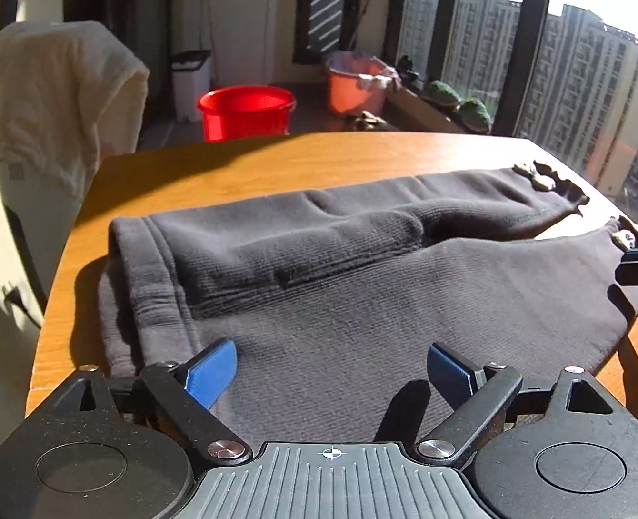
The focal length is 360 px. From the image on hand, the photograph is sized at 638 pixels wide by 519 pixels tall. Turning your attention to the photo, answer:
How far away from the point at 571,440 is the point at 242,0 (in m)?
2.68

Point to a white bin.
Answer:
[192, 78]

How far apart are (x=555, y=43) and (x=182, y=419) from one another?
172.0 cm

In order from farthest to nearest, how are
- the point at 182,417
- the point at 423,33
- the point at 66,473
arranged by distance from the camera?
the point at 423,33 → the point at 182,417 → the point at 66,473

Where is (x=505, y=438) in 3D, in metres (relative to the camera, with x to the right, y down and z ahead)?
(0.038, 0.037, 0.059)

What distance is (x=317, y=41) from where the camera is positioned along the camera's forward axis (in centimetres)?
235.3

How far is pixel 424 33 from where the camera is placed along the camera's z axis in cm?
183.5

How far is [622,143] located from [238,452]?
1.54 metres

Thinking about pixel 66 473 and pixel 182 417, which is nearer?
pixel 66 473

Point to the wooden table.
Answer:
(282, 159)

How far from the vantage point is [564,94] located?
1.12 metres

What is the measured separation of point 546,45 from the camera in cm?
110.6

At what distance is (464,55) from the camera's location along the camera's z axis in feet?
5.18

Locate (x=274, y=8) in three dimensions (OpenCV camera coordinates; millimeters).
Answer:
(-332, -1786, 2071)

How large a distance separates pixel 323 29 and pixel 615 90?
209.2 centimetres

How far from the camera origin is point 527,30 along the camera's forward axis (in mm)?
1120

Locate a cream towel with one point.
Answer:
[58, 97]

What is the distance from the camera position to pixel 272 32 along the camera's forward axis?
2.21 metres

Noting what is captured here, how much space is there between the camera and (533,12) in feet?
3.44

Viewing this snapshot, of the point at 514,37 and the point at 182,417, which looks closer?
the point at 182,417
